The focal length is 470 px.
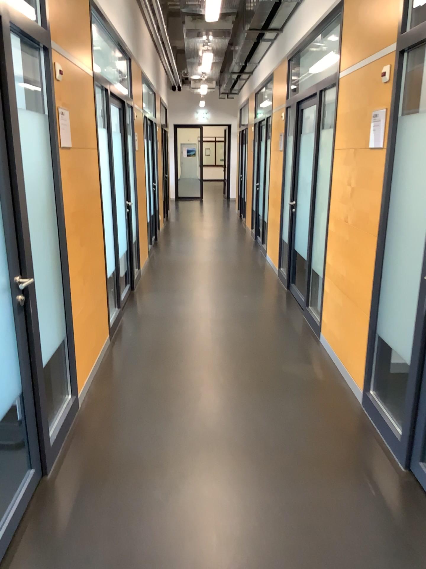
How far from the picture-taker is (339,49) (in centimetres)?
320

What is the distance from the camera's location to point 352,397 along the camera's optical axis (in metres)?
3.09

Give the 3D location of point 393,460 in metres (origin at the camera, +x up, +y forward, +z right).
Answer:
(-0.95, 2.45, 0.94)

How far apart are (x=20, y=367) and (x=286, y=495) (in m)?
1.36

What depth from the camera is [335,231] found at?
340cm

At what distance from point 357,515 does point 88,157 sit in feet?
8.70

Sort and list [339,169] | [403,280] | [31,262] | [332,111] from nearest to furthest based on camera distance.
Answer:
1. [31,262]
2. [403,280]
3. [339,169]
4. [332,111]

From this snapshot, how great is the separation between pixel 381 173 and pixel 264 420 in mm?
1596

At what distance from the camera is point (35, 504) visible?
7.04 feet

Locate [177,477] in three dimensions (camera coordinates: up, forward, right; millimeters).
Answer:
(-986, 2322, -171)

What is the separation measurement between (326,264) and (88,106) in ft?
6.87

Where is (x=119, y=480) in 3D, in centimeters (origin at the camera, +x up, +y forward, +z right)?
(-99, 231, -45)

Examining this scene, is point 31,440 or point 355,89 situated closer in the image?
point 31,440

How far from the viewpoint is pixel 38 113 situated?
93.6 inches

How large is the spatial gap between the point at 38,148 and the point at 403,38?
194 centimetres

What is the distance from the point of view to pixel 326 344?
3.84 meters

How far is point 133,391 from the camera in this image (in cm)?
319

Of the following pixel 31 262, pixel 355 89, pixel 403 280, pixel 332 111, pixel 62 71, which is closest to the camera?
pixel 31 262

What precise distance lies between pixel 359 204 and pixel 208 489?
1.96 m

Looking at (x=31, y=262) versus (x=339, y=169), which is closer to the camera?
(x=31, y=262)

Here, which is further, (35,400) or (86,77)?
(86,77)

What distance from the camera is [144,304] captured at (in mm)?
4977

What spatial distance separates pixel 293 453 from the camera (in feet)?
8.27
